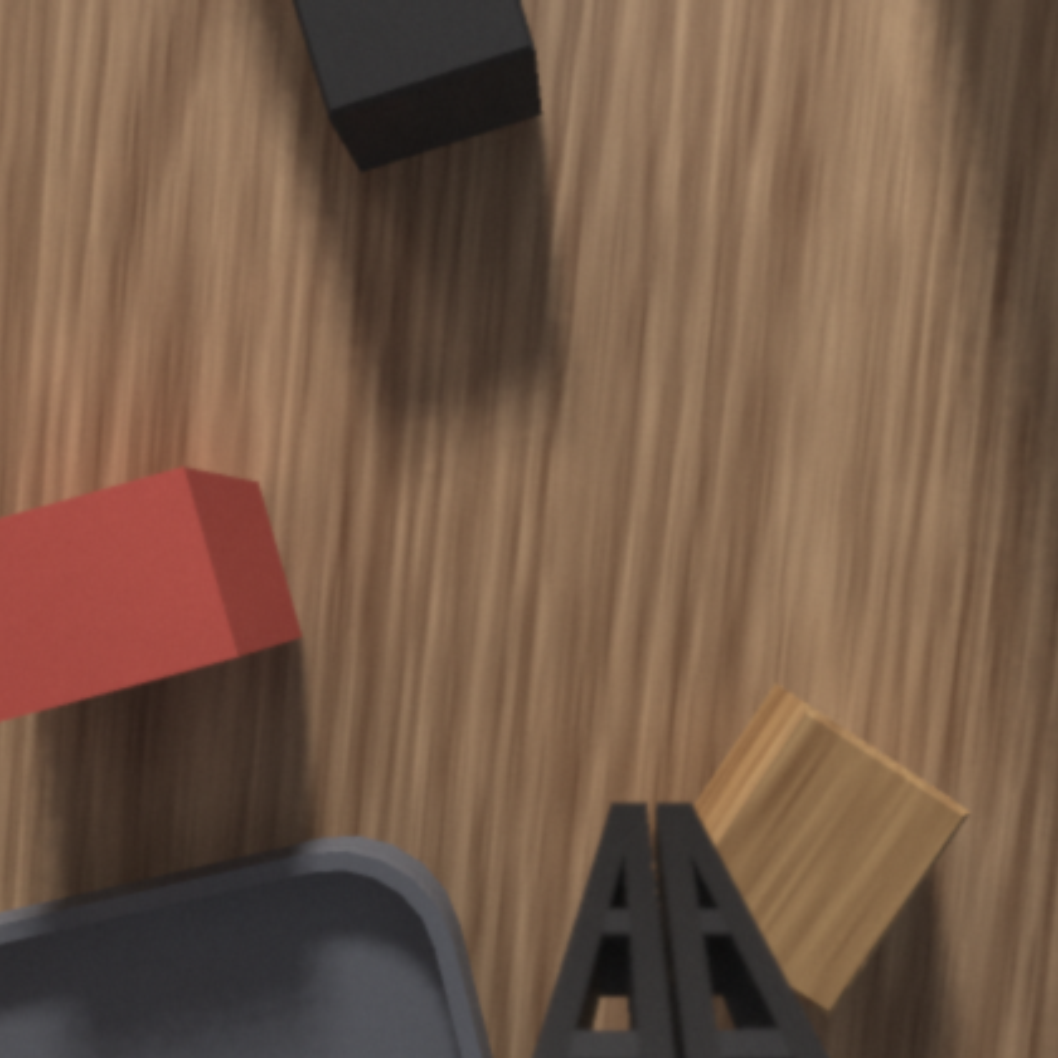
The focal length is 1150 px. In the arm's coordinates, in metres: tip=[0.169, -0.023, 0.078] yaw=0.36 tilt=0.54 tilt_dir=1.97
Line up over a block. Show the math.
Block: at (822, 840)
Where the gripper would land: (623, 711)
Offset right in the image ≈ 0.032 m
Offset up in the image ≈ -0.018 m
Image right, in the arm's axes = (cos(yaw), sin(yaw)) = (cos(0.36), sin(0.36)) = (0.936, 0.352)
Image up, in the arm's axes = (-sin(yaw), cos(yaw)) = (-0.352, 0.936)
Move = offset right × image right + offset up × image up = 0.032 × (0.936, 0.352) + (-0.018) × (-0.352, 0.936) = (0.036, -0.006) m
Goal = tip + move = (0.169, -0.023) + (0.036, -0.006) = (0.205, -0.029) m
Distance to move = √(0.036² + (-0.006)²) = 0.036 m
Already lined up (within 0.02 m)? 0.036 ≥ 0.02, so no
